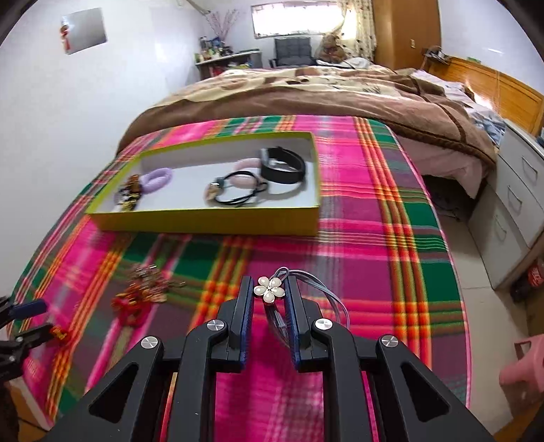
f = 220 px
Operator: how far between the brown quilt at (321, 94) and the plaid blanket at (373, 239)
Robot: 78.4cm
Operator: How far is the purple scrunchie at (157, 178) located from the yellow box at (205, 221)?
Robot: 16.5cm
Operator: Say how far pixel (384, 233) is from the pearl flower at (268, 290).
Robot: 12.2cm
